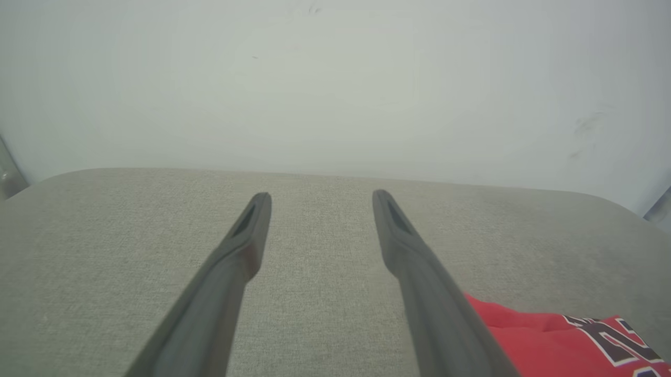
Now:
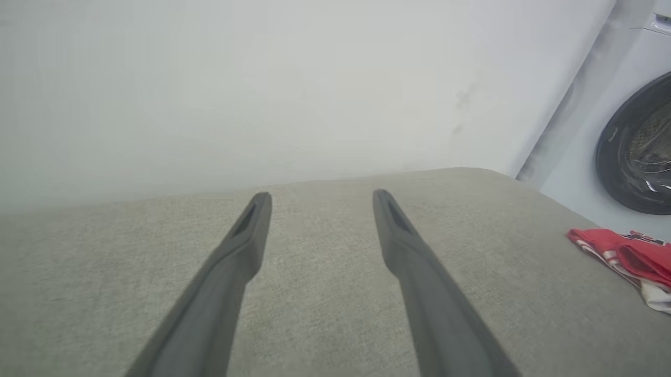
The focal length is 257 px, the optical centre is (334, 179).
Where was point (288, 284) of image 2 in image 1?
[424, 236]
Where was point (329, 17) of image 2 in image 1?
[462, 52]
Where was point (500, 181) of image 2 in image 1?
[613, 208]
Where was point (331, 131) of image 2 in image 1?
[446, 143]
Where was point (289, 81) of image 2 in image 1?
[420, 101]
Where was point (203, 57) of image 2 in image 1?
[364, 82]
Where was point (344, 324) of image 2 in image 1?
[463, 264]
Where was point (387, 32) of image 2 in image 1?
[512, 63]
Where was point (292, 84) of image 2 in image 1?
[422, 103]
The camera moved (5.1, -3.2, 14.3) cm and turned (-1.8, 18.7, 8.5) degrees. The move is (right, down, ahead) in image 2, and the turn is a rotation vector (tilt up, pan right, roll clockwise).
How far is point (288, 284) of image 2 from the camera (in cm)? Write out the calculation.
Match in image 1: (424, 236)
Lens distortion: small
With the camera's turn undone = (424, 236) rotated by (1.8, -18.7, -8.5) degrees = (343, 217)
Parallax in y = 217 − 284 = -67 px
Pixels from centre = 217 − 179 = 38 px
Depth = (focal length × move down − pixels from centre × move ahead) ÷ parallax = (257 × (-3.2) − 38 × 14.3) ÷ (-67) = (-822.4 − 543.4) ÷ (-67) = -1365.8 ÷ (-67) = 20.4 cm
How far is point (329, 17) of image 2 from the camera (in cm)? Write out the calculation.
Match in image 1: (462, 52)
Lens distortion: small
With the camera's turn undone = (462, 52) rotated by (1.8, -18.7, -8.5) degrees = (352, 43)
Parallax in y = 43 − 17 = 26 px
Pixels from centre = 43 − 179 = -136 px
Depth = (focal length × move down − pixels from centre × move ahead) ÷ parallax = (257 × (-3.2) − (-136) × 14.3) ÷ 26 = (-822.4 − (-1944.8)) ÷ 26 = 1122.4 ÷ 26 = 43.2 cm
